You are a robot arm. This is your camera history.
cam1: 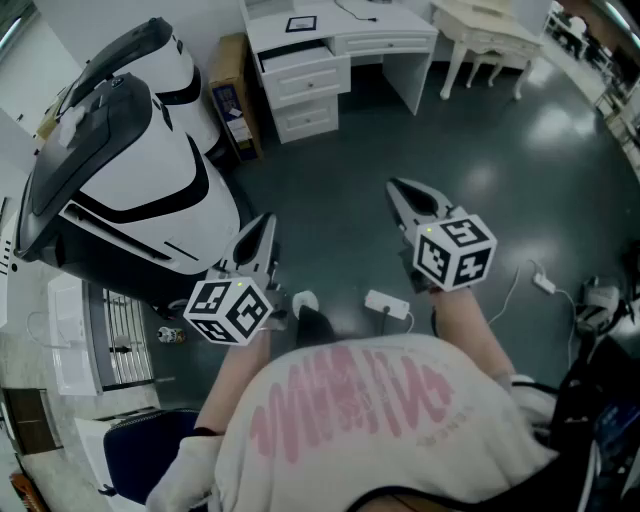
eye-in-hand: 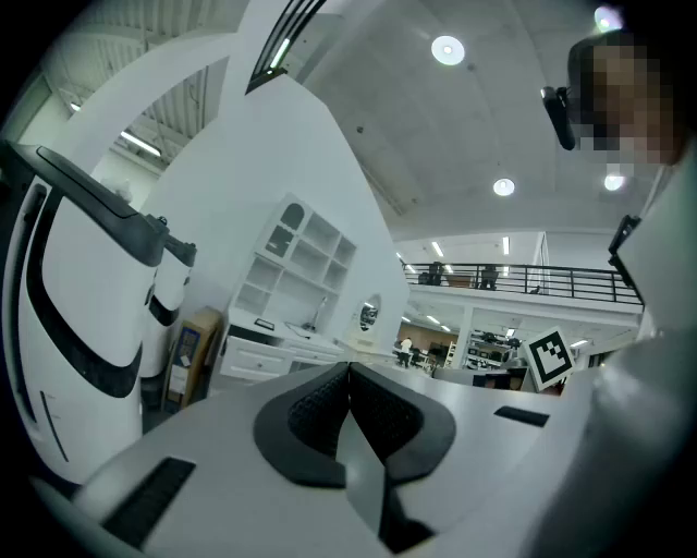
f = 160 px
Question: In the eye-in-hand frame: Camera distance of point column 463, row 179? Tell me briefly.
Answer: Its depth is about 394 cm.

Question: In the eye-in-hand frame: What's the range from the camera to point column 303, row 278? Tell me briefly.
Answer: Estimated at 160 cm.

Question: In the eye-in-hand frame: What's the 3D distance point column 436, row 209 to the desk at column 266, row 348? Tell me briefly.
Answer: About 632 cm apart.

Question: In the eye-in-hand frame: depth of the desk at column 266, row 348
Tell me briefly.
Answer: Approximately 81 cm.

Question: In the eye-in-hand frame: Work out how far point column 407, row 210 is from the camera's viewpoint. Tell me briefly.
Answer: I'd estimate 576 cm.

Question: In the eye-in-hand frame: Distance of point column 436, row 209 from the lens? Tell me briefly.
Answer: Maybe 511 cm.

